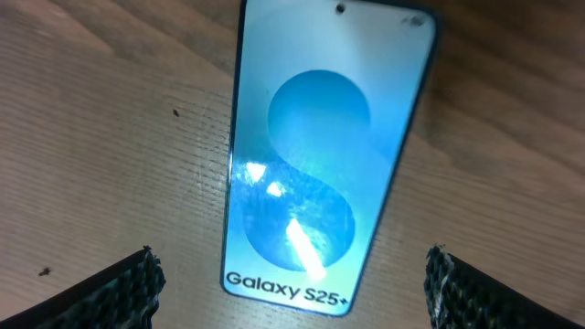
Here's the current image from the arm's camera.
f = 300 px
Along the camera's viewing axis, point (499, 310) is 6.9 centimeters out.
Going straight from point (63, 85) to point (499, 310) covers 18.5 centimeters.
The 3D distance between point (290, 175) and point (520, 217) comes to 11.3 centimeters.
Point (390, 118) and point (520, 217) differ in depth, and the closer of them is point (390, 118).
